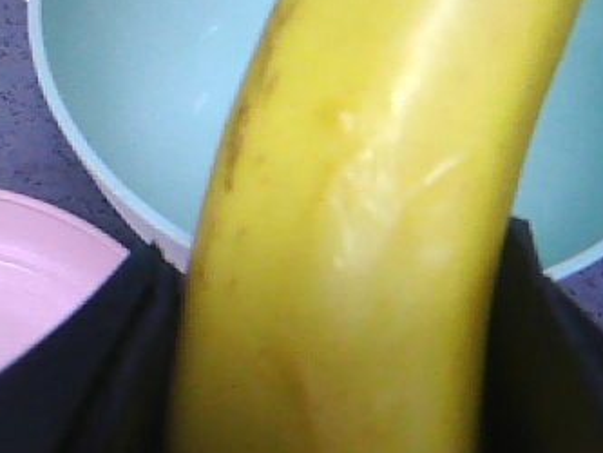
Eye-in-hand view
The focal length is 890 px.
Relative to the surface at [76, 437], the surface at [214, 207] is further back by 2.4 centimeters.
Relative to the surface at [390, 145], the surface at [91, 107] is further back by 16.5 centimeters.
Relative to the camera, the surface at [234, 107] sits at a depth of 11.3 centimeters.
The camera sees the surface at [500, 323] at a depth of 11.2 centimeters.
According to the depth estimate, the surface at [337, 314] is 10.0 centimeters from the camera.
